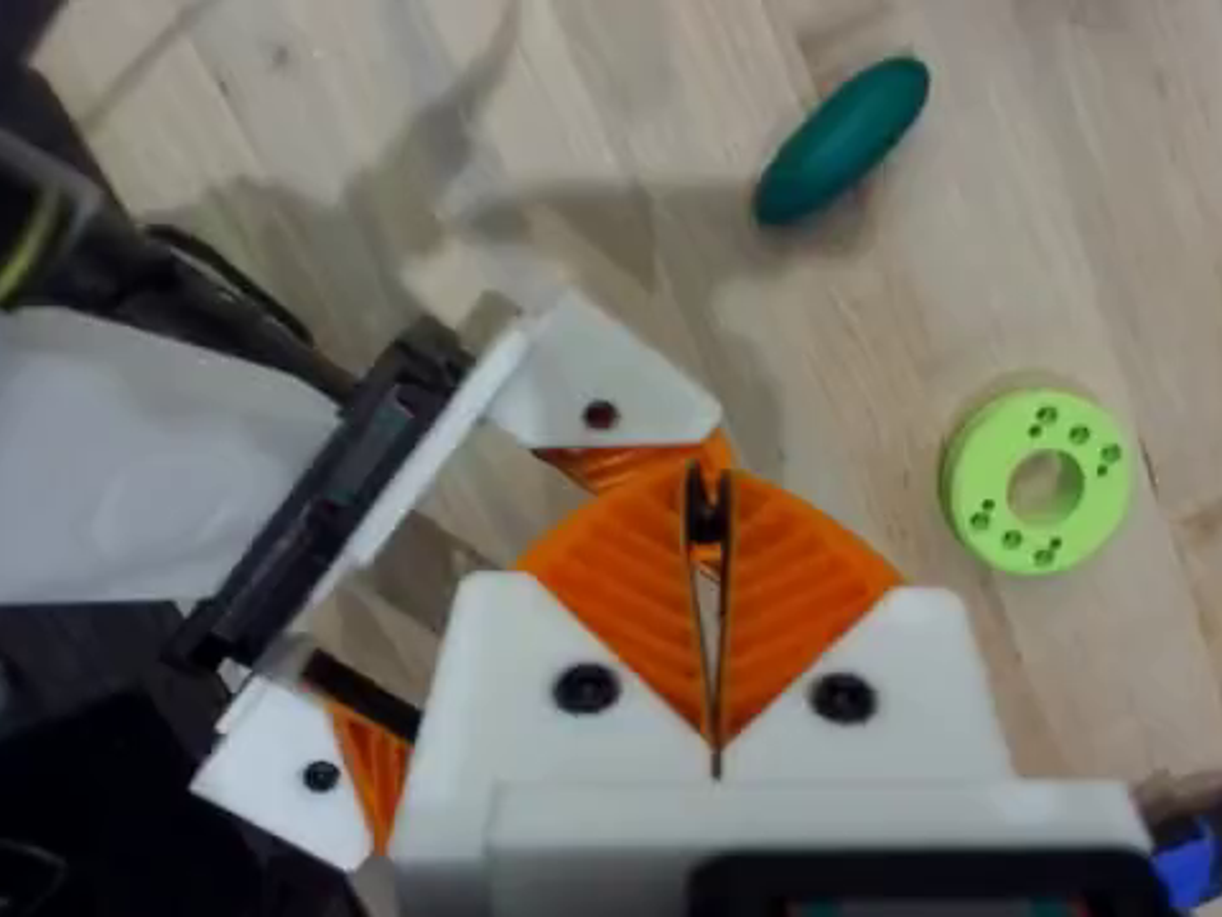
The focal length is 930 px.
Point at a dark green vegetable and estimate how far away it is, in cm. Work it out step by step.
Position in the image: (838, 138)
Opposite edges: (759, 224), (921, 62)
Span in the image = sqrt((921 - 759)**2 + (224 - 62)**2) = 229 px
Physical span ~ 9.2 cm
Distance from the camera = focal length * physical span / span in the image = 930 * 9.2 / 229 = 37.4 cm
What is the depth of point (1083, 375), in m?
0.444
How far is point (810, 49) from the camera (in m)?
0.398
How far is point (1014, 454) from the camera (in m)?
0.427
